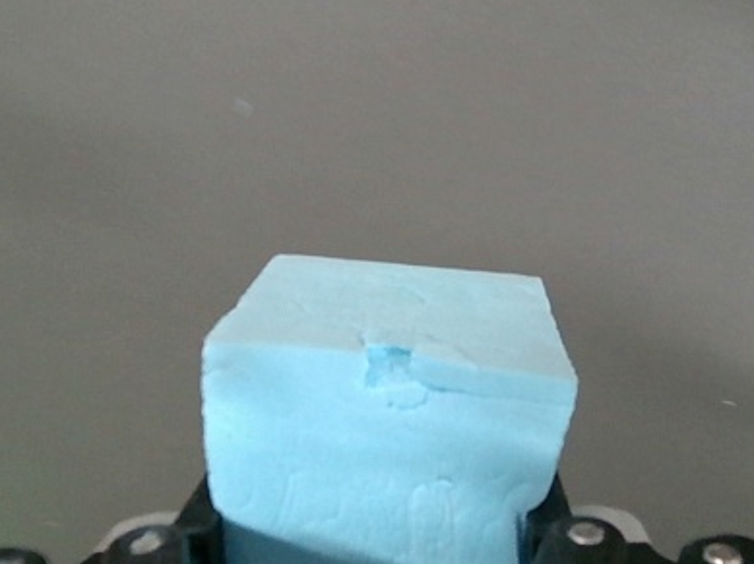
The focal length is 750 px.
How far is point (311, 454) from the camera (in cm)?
11.7
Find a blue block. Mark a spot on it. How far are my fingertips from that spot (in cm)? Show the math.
Where the fingertips would meet: at (389, 503), depth ≈ 16.4 cm
Blue block: at (388, 404), depth ≈ 11.5 cm
Forward = object depth - fingertip depth = 11.5 - 16.4 = -4.9 cm
Right of the fingertips ≈ 0.3 cm
Down from the fingertips ≈ -3.4 cm
Distance = √(forward² + right² + down²) = √((-4.9)² + 0.3² + (-3.4)²) = 6.0 cm
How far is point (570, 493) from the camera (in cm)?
56.6
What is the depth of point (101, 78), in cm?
49.7
